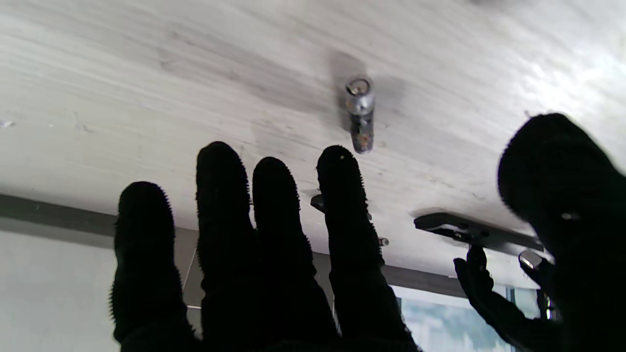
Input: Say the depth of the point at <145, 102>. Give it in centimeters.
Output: Roughly 13.0 centimeters.
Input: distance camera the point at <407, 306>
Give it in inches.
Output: Roughly 27.7 inches.
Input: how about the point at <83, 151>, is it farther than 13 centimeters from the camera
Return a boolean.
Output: True
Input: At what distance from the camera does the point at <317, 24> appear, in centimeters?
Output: Roughly 8.0 centimeters.
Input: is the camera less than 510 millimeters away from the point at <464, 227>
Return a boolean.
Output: True
